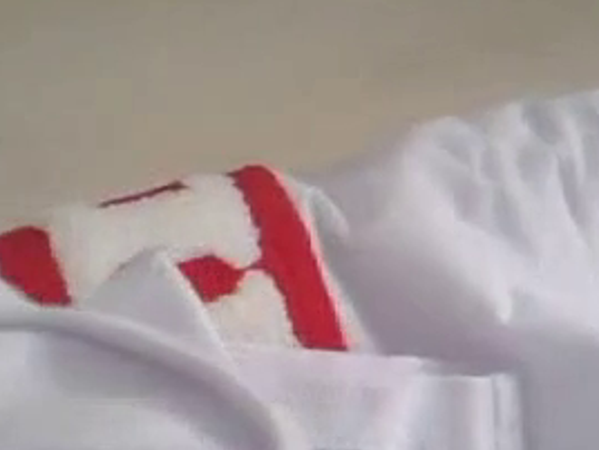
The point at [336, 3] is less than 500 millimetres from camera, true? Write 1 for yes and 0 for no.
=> 1
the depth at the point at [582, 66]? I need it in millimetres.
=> I'd say 325 millimetres.
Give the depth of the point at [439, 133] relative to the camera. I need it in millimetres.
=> 297 millimetres or so.
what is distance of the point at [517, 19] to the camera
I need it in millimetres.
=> 329 millimetres from the camera.
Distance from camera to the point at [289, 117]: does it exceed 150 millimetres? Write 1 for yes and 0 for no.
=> 1
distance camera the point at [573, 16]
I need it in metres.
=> Its depth is about 0.333 metres.
